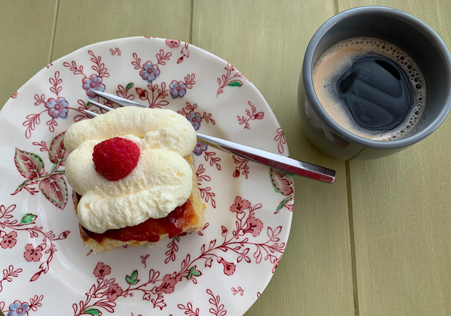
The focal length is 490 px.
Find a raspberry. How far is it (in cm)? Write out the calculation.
Position in the image: (115, 158)
Edges: (94, 166), (138, 149)
Size in pixels = sqrt((138 - 94)^2 + (166 - 149)^2) = 47 px
Physical size: about 2.5 cm
Depth = focal length * physical size / size in pixels = 490 * 2.5 / 47 = 26.1 cm
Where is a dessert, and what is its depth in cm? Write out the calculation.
Position in the image: (133, 177)
Edges: (124, 108), (143, 244)
Size in pixels = sqrt((143 - 124)^2 + (244 - 108)^2) = 137 px
Physical size: about 7.4 cm
Depth = focal length * physical size / size in pixels = 490 * 7.4 / 137 = 26.5 cm
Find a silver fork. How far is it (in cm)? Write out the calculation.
Position in the image: (239, 148)
Edges: (90, 102), (334, 179)
Size in pixels = sqrt((334 - 90)^2 + (179 - 102)^2) = 256 px
Physical size: about 14.8 cm
Depth = focal length * physical size / size in pixels = 490 * 14.8 / 256 = 28.3 cm
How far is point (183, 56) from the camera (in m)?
0.30
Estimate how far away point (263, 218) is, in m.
0.28
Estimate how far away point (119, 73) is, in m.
0.30
